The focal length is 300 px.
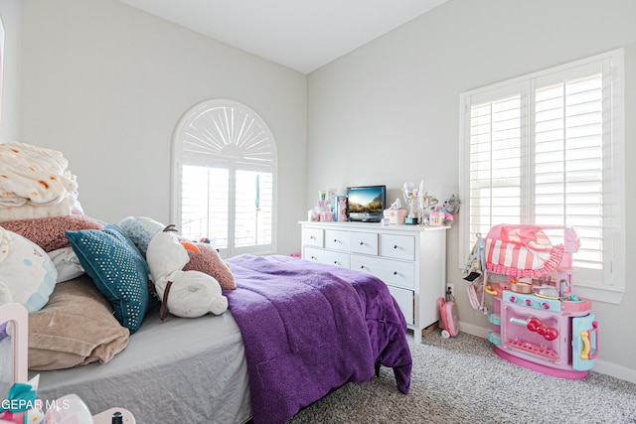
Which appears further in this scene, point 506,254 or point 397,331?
point 506,254

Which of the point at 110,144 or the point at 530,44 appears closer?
the point at 530,44

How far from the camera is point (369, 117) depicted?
343 cm

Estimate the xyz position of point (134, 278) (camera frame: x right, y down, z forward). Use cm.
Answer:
(-69, 25, 112)

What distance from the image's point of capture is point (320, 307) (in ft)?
4.68

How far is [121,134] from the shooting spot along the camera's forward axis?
2.77 metres

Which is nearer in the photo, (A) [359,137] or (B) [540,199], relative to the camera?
(B) [540,199]

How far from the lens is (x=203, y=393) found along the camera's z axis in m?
1.05

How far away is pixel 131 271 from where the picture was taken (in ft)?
3.68

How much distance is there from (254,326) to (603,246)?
2.26m

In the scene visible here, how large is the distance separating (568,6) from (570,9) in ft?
0.09

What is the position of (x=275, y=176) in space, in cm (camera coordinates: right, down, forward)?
(-55, -47, 389)

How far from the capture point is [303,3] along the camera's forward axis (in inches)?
109

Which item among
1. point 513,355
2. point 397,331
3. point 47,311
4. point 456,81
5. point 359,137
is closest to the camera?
point 47,311

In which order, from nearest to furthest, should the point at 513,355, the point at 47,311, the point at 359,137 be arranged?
the point at 47,311, the point at 513,355, the point at 359,137

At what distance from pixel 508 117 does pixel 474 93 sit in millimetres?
366

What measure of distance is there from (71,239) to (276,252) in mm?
2955

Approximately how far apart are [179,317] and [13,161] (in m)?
0.84

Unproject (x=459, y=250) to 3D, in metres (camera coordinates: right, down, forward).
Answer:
(1.25, 0.34, 2.62)

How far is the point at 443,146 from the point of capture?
2.76 m

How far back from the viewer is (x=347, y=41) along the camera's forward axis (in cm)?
340

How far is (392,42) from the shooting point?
3.20 metres

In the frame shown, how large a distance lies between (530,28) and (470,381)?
2.60m
